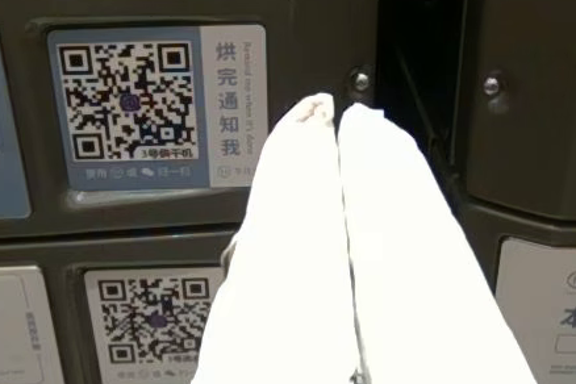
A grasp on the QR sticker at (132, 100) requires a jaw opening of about 10.0 cm.
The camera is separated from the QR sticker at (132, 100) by 41.3 cm.
